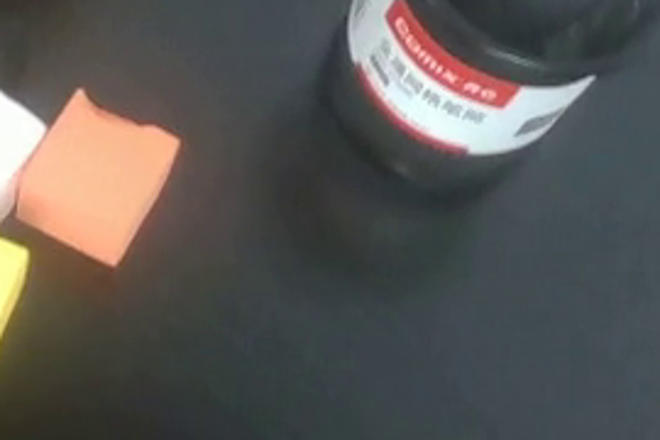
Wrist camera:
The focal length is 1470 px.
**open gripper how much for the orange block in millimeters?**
38

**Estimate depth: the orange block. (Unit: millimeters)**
439

